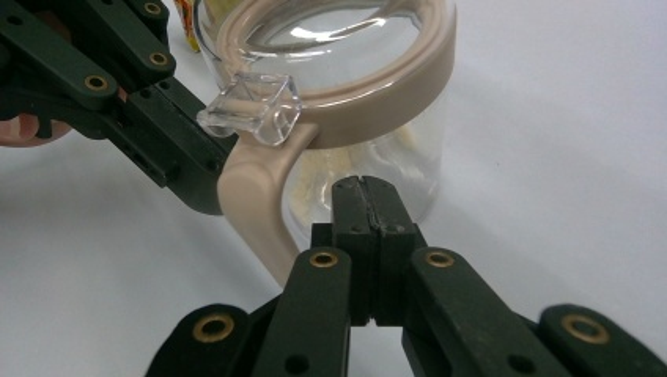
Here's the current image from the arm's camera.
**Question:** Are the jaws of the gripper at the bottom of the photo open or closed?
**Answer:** Closed

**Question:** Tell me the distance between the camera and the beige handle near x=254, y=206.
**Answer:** 7.7cm or so.

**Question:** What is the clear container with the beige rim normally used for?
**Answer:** It is normally used for holding or storing things such as food or drink.

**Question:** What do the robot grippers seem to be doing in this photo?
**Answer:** They seem to be handling or getting ready to handle a clear container with a beige rim and handle.

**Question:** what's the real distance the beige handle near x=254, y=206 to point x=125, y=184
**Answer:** Just about 18.7cm.

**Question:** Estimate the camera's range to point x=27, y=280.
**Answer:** It's about 19.5cm away.

